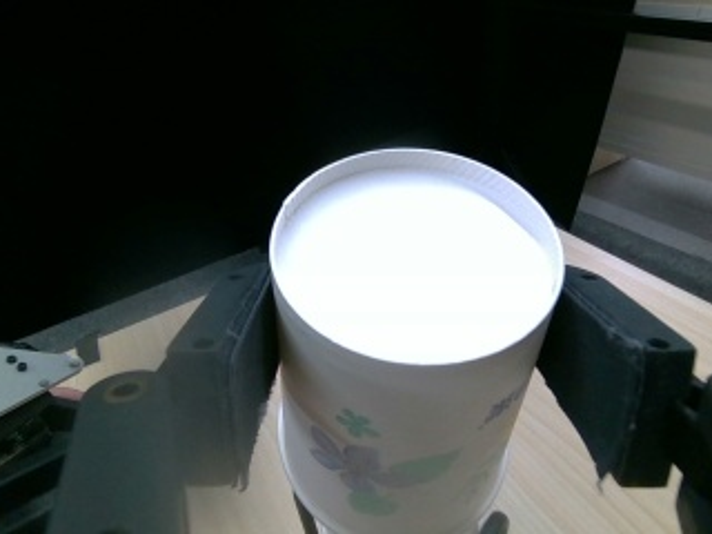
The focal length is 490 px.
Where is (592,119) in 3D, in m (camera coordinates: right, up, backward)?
(0.675, 0.422, -1.359)

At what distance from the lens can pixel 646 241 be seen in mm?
1722

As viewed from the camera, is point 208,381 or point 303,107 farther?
point 303,107

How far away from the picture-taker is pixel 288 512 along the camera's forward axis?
333 millimetres

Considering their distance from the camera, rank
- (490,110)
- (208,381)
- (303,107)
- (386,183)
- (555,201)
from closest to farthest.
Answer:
(208,381) → (386,183) → (303,107) → (490,110) → (555,201)

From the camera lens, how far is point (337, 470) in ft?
0.304

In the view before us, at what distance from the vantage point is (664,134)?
152.9cm

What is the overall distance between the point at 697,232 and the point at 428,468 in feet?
6.547

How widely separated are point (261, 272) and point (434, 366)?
41mm

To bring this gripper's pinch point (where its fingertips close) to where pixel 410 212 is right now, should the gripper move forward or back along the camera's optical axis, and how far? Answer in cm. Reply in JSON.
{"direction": "back", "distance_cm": 1.7}

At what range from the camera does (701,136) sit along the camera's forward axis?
1440 millimetres

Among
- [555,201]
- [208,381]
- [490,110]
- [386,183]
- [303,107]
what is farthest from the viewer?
[555,201]

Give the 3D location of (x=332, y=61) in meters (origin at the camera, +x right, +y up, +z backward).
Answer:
(-0.043, 0.379, -0.888)

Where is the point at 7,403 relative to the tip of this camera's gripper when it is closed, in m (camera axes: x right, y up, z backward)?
(-0.182, -0.061, -0.126)

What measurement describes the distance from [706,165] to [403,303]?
1.783 meters

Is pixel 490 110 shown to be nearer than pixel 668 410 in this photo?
No

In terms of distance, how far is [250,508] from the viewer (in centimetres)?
33.9

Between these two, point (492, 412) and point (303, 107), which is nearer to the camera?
point (492, 412)

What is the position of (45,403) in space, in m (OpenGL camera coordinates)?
(-0.173, -0.076, -0.271)

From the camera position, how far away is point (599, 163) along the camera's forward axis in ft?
6.925

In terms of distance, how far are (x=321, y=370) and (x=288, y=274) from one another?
1.7 centimetres

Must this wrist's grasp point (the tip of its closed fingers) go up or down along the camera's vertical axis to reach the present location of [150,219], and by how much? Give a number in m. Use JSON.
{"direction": "up", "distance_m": 0.097}

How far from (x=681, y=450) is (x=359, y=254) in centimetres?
5.9

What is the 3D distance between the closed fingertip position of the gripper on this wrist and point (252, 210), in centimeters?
92.6

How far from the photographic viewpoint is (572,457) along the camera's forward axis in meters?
0.345

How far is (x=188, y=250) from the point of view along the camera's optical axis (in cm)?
99.7
